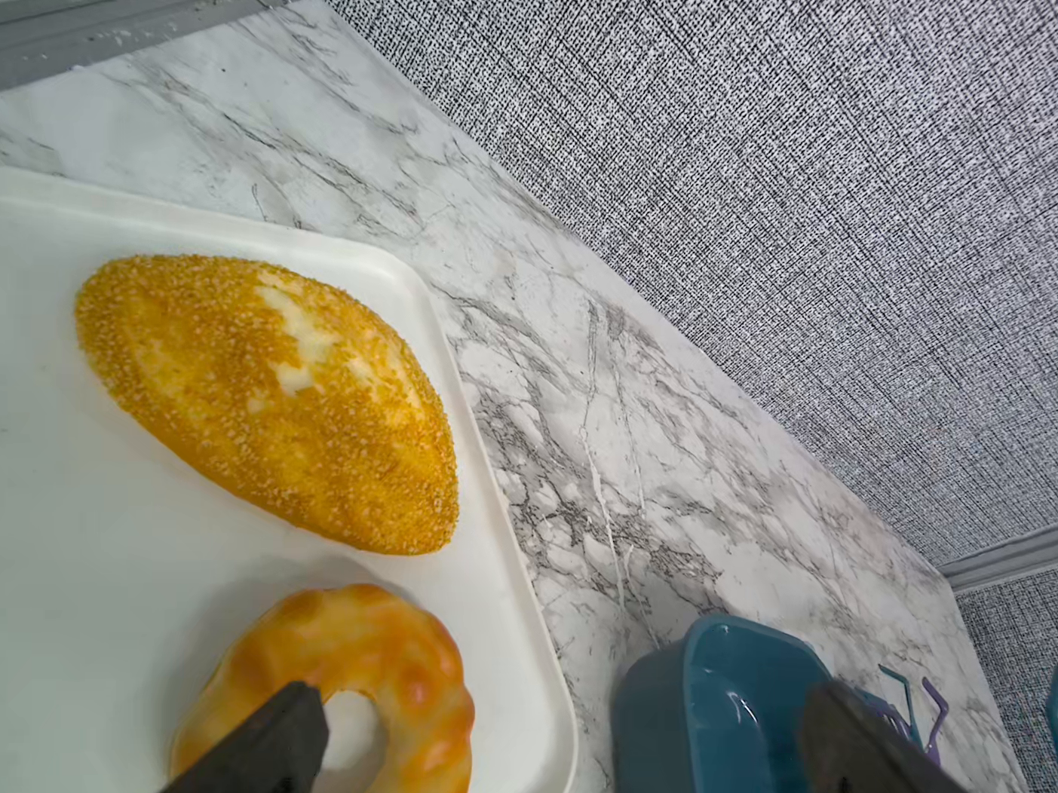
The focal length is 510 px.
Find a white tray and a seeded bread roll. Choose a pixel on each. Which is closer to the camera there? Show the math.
White tray: pixel (68, 574), depth ≈ 16.9 cm
Seeded bread roll: pixel (249, 363), depth ≈ 19.0 cm
Compare the depths: 16.9 < 19.0
Closer to the camera: white tray
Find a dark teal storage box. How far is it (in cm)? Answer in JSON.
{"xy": [686, 693], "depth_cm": 23.7}
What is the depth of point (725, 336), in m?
0.613
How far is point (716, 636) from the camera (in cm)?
29.6
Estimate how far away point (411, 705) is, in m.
0.196
